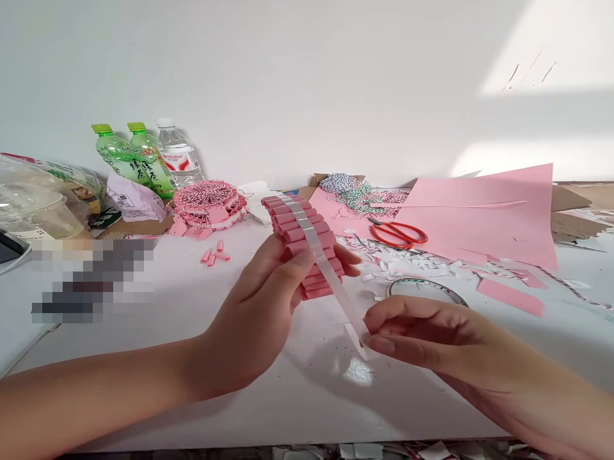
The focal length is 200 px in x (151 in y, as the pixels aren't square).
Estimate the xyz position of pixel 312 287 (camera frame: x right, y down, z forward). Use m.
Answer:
(0.003, 0.055, 0.147)

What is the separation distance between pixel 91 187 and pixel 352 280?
0.541 metres

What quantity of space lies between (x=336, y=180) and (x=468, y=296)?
35.5cm

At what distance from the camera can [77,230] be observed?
0.911ft

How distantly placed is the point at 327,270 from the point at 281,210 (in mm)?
63

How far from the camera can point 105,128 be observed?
0.348 meters

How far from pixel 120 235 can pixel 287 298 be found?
418 millimetres

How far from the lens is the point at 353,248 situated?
1.173ft

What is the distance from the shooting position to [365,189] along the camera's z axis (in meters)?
0.515

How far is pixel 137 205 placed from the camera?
327 millimetres

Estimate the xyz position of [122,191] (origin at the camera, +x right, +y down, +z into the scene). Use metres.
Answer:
(-0.326, -0.091, 0.318)

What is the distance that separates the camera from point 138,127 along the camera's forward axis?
35.3cm

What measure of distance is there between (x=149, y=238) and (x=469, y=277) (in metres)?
0.516

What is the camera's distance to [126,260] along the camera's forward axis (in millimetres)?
275

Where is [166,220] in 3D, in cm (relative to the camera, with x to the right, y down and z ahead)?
(-29.2, -2.6, 38.7)

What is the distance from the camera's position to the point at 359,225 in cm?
40.7

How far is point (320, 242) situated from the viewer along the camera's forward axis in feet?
0.454
